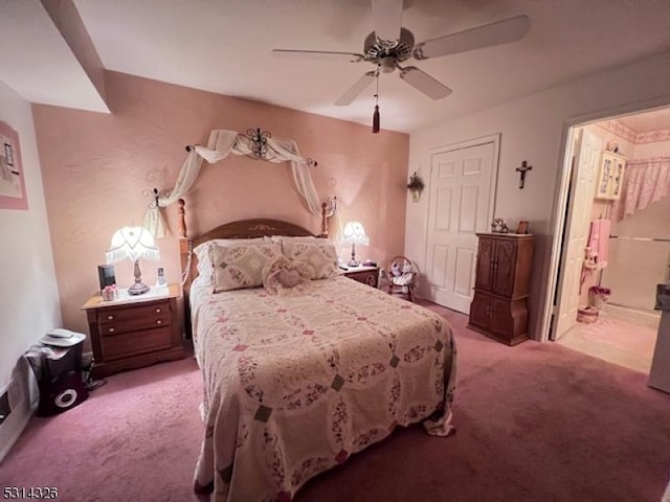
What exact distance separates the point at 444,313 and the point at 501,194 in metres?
1.73

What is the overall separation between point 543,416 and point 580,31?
8.69 feet

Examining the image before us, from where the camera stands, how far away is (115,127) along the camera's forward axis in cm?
254

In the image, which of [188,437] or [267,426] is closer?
[267,426]

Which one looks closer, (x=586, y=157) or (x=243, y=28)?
(x=243, y=28)

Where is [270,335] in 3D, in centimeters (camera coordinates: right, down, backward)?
(-37, 48, -160)

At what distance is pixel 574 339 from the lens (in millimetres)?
3168

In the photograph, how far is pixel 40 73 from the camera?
1795 mm

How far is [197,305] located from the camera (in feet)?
7.43

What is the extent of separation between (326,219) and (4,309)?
2.85 meters

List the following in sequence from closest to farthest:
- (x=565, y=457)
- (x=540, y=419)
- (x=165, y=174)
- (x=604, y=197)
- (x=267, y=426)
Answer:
(x=267, y=426), (x=565, y=457), (x=540, y=419), (x=165, y=174), (x=604, y=197)

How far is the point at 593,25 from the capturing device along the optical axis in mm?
1802

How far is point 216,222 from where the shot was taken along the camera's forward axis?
3.05 metres

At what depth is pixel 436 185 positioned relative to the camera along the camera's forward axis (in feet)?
13.4

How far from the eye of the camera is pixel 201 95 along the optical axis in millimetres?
2865

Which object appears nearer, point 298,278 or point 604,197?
point 298,278

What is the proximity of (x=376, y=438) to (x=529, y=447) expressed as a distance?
962 mm

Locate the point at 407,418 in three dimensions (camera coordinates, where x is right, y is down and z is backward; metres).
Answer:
(0.46, 1.05, -1.75)

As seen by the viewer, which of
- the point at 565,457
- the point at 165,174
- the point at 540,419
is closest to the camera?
the point at 565,457

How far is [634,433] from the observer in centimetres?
181

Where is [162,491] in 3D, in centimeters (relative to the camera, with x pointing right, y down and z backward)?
(-87, 122, -141)

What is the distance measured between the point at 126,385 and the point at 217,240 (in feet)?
4.72

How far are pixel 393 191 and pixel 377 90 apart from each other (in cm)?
180
